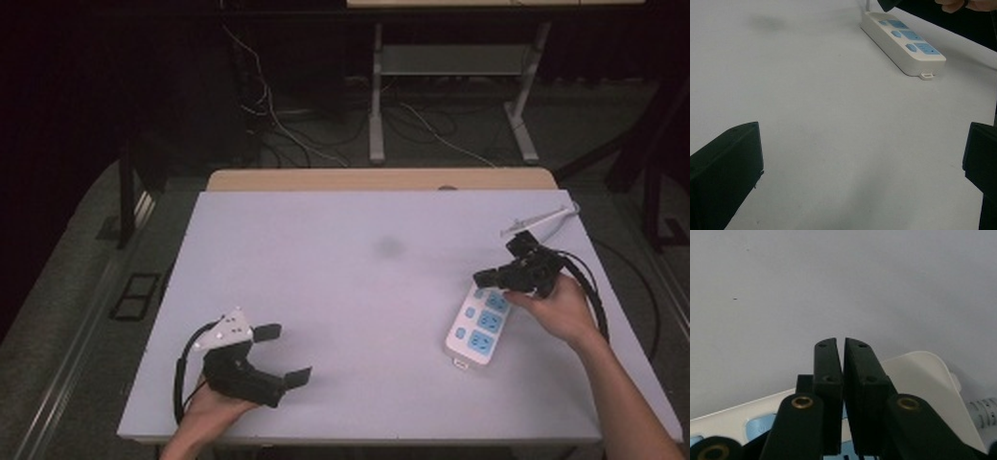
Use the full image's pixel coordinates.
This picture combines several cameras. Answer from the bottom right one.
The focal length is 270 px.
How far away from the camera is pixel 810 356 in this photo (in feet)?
0.552

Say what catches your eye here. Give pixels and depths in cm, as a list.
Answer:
- strip [921, 377]: 12.9 cm

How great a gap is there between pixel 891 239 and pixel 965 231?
4.8cm

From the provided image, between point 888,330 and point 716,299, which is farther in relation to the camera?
point 716,299

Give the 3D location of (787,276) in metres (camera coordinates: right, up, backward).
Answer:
(-0.042, 0.050, -0.191)

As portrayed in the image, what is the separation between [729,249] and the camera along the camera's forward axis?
0.683 feet

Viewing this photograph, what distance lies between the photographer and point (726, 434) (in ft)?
0.423

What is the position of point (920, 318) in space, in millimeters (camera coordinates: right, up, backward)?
(46, 16, -168)

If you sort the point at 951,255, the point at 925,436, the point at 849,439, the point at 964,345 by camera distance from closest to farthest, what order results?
the point at 925,436 → the point at 849,439 → the point at 964,345 → the point at 951,255

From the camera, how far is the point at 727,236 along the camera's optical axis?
213mm

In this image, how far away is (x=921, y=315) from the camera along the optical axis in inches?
6.65

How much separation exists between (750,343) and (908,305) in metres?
0.107

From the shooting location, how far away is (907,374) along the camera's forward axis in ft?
0.427

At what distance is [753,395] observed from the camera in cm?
16.4

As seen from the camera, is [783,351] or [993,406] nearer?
[993,406]

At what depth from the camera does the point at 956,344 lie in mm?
160

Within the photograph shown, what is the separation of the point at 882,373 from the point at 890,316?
98 mm

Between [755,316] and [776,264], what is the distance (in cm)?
4.4
